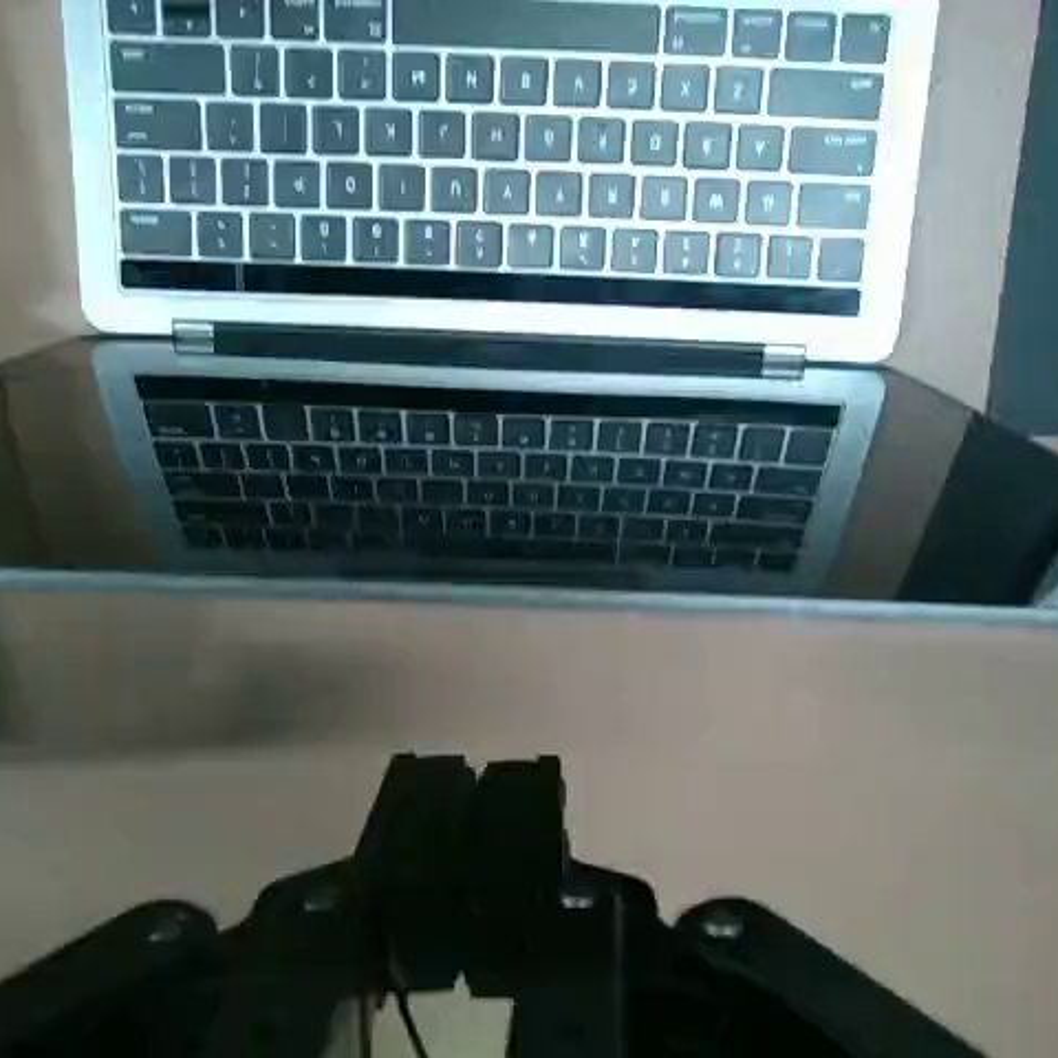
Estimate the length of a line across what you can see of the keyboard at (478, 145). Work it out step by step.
Physical size ~ 27.4 cm
Opposite edges: (115, 132), (875, 160)
Size in the image = sqrt((875 - 115)**2 + (160 - 132)**2) = 761 px
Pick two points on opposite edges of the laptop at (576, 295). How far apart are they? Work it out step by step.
Physical size ~ 30.6 cm
Opposite edges: (82, 295), (902, 295)
Size in the image = 902 - 82 = 820 px
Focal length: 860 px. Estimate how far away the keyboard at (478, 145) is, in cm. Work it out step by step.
Distance = focal length * physical size / size in the image = 860 * 27.4 / 761 = 31.0 cm
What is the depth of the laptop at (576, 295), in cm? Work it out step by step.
Distance = focal length * physical size / size in the image = 860 * 30.6 / 820 = 32.1 cm
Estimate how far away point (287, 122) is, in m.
0.30
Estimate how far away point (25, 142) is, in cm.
31.0
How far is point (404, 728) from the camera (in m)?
0.36
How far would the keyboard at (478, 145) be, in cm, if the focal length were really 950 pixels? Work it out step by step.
Distance = focal length * physical size / size in the image = 950 * 27.4 / 761 = 34.2 cm
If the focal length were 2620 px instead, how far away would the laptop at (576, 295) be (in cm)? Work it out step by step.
Distance = focal length * physical size / size in the image = 2620 * 30.6 / 820 = 97.8 cm
